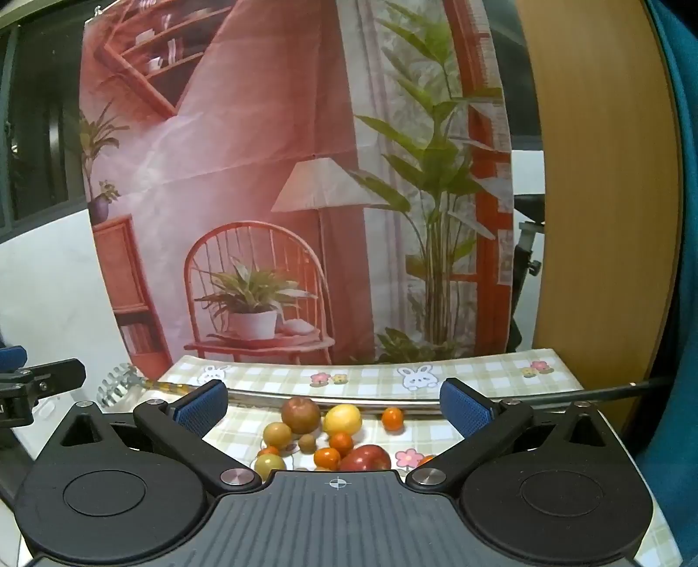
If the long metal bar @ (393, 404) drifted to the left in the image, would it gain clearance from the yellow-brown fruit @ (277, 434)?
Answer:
no
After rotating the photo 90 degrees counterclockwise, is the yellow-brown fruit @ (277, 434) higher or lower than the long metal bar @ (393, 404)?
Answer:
lower
